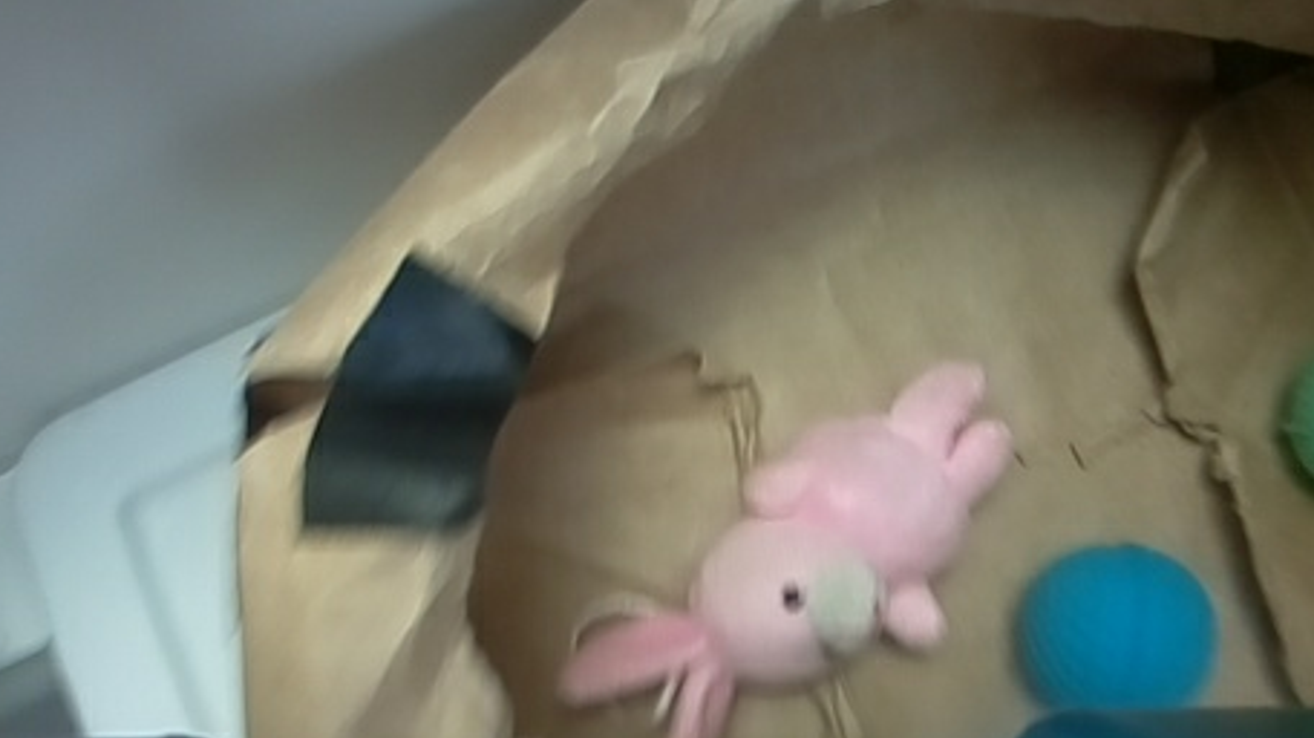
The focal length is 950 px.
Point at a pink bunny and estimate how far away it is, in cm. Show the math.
Location: (839, 543)
Edges: (597, 702), (1009, 454)
Size in pixels = √((1009 − 597)² + (702 − 454)²) = 481 px
Real size ≈ 10.1 cm
Distance from the camera = focal length × real size / size in pixels = 950 × 10.1 / 481 = 19.9 cm
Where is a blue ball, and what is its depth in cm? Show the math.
Location: (1116, 627)
Edges: (1018, 627), (1214, 627)
Size in pixels = 1214 − 1018 = 196 px
Real size ≈ 3.8 cm
Distance from the camera = focal length × real size / size in pixels = 950 × 3.8 / 196 = 18.4 cm
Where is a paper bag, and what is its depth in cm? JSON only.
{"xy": [871, 131], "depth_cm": 21.8}
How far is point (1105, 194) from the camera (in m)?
0.223
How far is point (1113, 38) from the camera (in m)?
0.215
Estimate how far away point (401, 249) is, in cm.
12.2
